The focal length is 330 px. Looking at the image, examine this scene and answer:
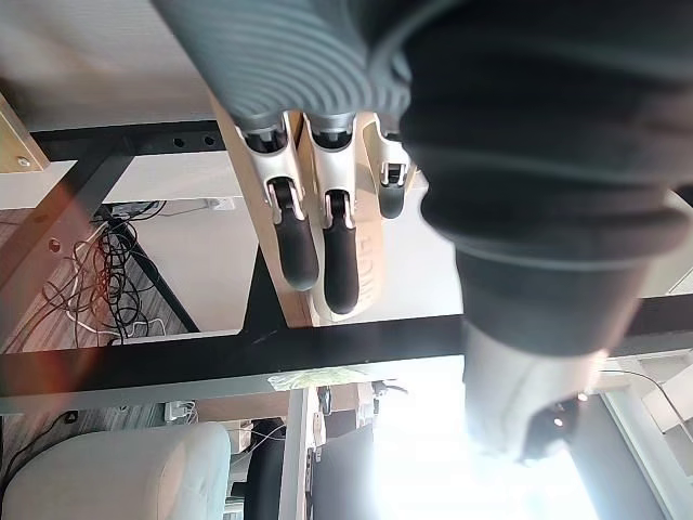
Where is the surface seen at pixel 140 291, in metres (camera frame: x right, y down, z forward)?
(-0.829, 0.084, 1.225)

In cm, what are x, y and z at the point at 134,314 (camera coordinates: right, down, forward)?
(-82.9, 16.6, 119.5)

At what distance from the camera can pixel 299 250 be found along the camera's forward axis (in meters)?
0.129

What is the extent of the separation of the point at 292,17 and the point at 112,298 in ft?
4.387

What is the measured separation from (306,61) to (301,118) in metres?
0.049

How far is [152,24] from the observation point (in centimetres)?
25.9

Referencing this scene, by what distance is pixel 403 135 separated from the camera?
63mm

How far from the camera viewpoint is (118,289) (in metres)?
1.111

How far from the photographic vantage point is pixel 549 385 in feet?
0.215

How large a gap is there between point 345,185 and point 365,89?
54 mm

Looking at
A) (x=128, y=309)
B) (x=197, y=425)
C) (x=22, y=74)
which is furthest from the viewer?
(x=128, y=309)

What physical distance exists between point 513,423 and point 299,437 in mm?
909

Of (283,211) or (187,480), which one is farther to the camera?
(187,480)

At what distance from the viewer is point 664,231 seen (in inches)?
1.98

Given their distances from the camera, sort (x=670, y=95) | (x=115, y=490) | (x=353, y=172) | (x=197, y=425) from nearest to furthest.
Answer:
(x=670, y=95)
(x=353, y=172)
(x=115, y=490)
(x=197, y=425)

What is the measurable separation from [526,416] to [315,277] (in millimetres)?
89

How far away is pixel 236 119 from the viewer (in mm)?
88

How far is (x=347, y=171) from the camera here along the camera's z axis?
4.63 inches

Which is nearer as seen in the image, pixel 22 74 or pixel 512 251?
pixel 512 251

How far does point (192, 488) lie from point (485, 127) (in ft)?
3.163

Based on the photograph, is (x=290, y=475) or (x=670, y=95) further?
(x=290, y=475)

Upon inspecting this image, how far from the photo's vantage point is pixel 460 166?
2.18 inches

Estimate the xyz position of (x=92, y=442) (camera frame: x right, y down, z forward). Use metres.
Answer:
(-0.675, 0.437, 0.812)
